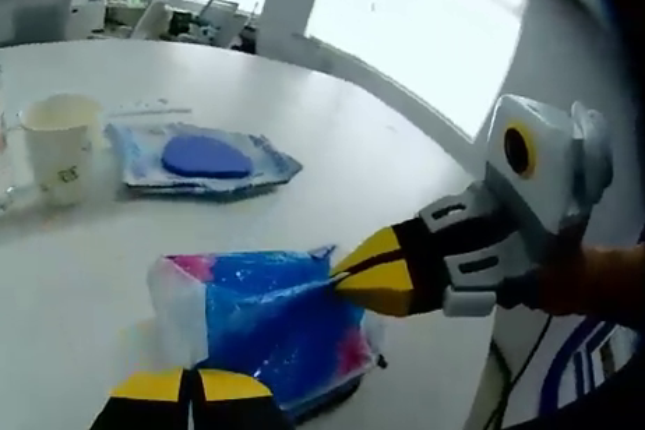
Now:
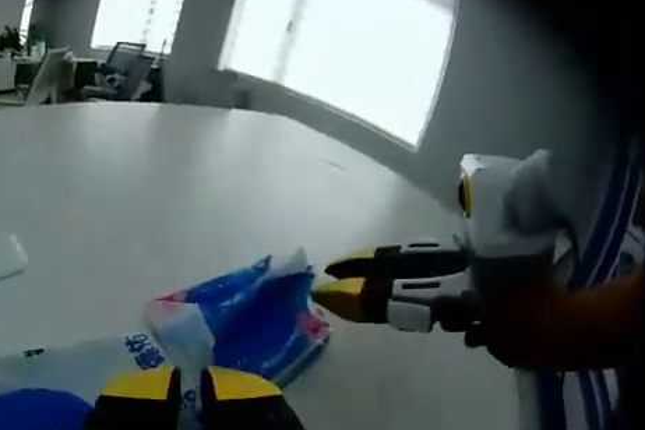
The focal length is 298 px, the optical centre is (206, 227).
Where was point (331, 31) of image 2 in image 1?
[408, 17]
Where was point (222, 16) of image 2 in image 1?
out of view
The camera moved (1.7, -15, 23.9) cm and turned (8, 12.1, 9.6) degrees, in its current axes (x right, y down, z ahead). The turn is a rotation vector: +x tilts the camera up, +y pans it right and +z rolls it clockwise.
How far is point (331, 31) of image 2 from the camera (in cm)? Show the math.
In image 1: (408, 17)
Lens distortion: too large to triangulate
Depth: about 159.6 cm
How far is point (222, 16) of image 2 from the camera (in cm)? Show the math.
In image 1: out of view, so can't triangulate
Depth: about 206.8 cm
